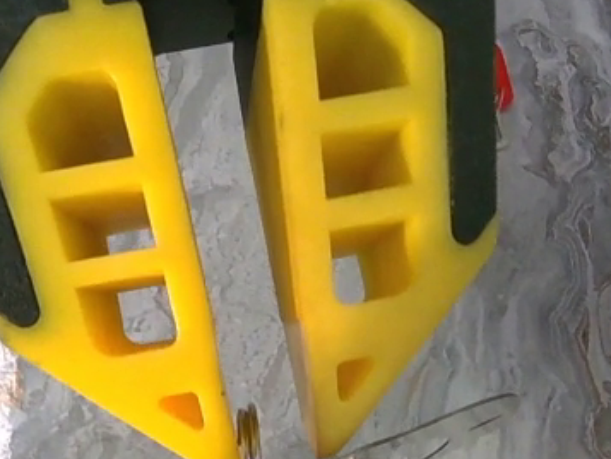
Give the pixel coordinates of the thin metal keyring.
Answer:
(250, 458)

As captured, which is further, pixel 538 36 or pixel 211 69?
pixel 538 36

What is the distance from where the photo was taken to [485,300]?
11.96 inches

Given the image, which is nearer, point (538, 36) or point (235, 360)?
point (235, 360)

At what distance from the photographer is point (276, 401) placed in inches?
10.60

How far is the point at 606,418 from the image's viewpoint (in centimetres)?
28.4

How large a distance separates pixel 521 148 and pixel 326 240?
11.30 inches

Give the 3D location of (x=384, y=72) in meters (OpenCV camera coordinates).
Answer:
(0.010, -0.019, 0.086)

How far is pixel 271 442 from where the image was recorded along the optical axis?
10.26 inches

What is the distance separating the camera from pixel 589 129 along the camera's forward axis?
0.358 m

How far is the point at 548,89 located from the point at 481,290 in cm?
12.7

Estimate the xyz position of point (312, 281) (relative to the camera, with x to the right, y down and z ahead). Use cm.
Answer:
(0.1, 0.7, 8.4)

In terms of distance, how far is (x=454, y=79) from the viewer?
3.26 inches

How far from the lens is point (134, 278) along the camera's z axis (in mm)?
79

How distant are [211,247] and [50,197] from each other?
0.735 ft

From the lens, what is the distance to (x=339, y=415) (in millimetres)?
88
